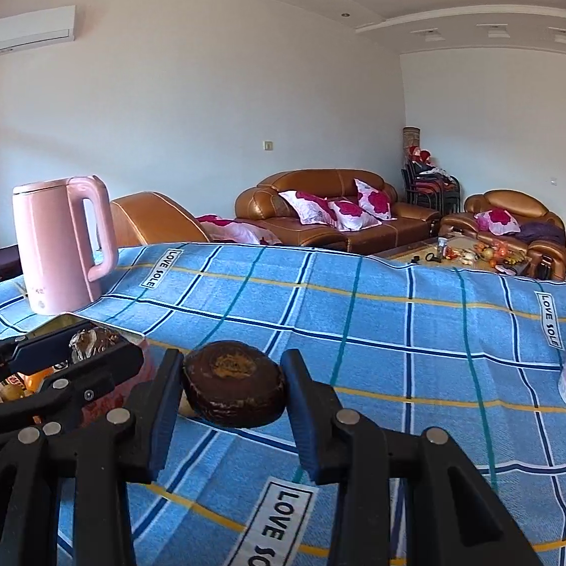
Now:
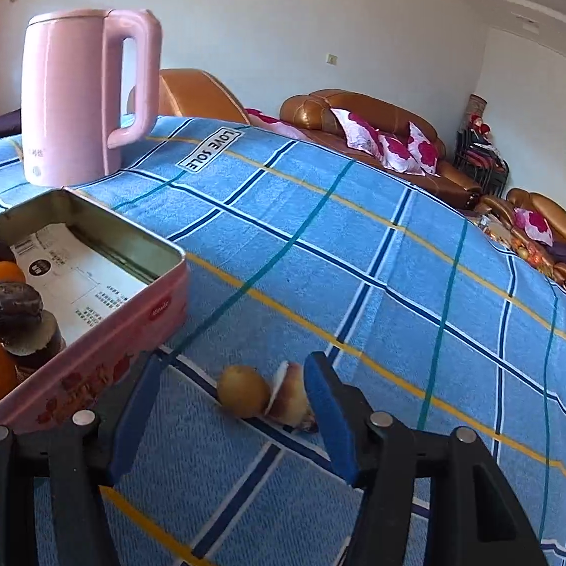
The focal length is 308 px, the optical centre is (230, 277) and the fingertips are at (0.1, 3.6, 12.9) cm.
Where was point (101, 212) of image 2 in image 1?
[95, 326]
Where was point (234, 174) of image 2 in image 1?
[179, 283]
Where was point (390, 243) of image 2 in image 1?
[296, 298]
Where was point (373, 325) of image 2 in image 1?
[283, 355]
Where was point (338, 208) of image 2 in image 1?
[255, 286]
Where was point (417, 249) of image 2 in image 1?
[318, 295]
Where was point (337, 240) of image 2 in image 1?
[256, 308]
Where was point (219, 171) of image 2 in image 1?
[169, 283]
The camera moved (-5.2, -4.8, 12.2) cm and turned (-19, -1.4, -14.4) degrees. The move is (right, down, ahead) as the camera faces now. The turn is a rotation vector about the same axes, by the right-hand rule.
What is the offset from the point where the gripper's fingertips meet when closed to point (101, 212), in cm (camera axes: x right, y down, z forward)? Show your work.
In image 1: (95, 326)
Lens distortion: too large to triangulate
Depth by eye ≈ 20.7 cm
Right of the camera ≈ -9.4 cm
Down from the camera ≈ -4.7 cm
Offset = (right, down, depth) − fingertips = (-9.4, -4.7, 20.7) − (0.1, 3.6, 12.9) = (-9.5, -8.3, 7.8) cm
Between the fingers? no
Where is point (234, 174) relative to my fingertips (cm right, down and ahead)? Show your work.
In image 1: (179, 283)
Lens distortion: small
Corrected for the turn = (179, 283) rotated by (19, 1.4, 14.4) degrees = (197, 166)
Parallax in x = 197 − 234 = -37 px
Pixels from centre = 197 − 230 = -33 px
Depth = (focal length × move right − pixels from centre × move ahead) ÷ parallax = (308 × (-5.2) − (-33) × 12.2) ÷ (-37) = (-1601.6 − (-402.6)) ÷ (-37) = -1199 ÷ (-37) = 32.4 cm
Right of the camera ≈ 0.4 cm
Down from the camera ≈ -11.3 cm
Offset = (right, down, depth) − fingertips = (0.4, -11.3, 32.4) − (0.1, 3.6, 12.9) = (0.3, -14.9, 19.5) cm
Between the fingers? no
